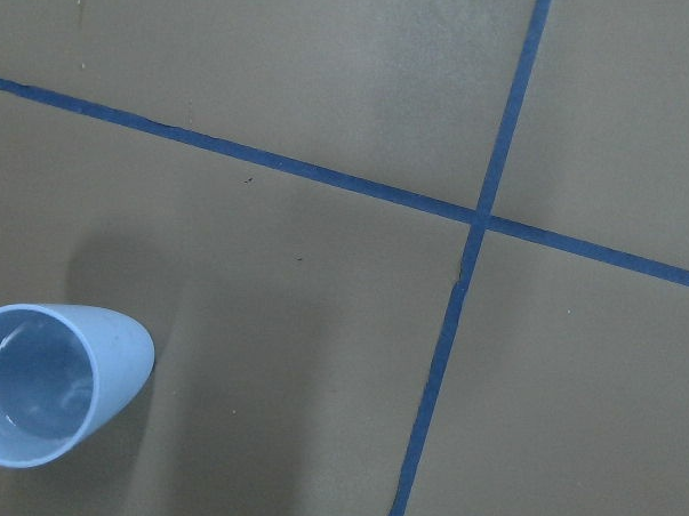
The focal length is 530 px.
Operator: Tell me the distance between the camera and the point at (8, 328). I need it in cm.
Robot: Approx. 28.6 cm
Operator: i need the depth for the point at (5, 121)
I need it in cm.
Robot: Approx. 36.8 cm
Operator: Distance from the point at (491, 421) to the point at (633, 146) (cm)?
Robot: Approx. 20.8 cm
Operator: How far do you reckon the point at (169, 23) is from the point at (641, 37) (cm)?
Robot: Approx. 32.5 cm
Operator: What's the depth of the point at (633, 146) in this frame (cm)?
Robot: Approx. 35.7 cm
